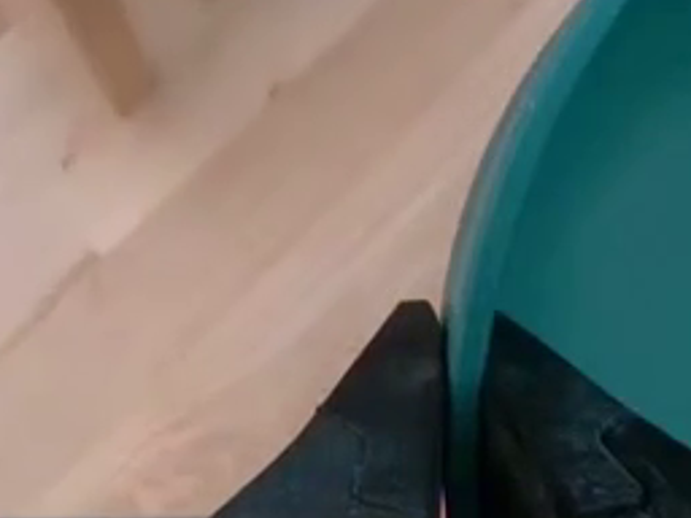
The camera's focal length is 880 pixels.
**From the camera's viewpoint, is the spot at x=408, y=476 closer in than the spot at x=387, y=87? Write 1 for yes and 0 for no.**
1

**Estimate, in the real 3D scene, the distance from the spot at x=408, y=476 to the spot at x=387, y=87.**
0.294 m

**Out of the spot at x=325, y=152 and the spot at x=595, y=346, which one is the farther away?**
The spot at x=325, y=152

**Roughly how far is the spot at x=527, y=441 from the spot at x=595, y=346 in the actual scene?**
0.062 m

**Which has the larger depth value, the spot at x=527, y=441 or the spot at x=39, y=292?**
The spot at x=39, y=292

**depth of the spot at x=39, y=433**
0.315 m

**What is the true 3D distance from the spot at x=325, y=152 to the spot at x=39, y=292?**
0.118 m

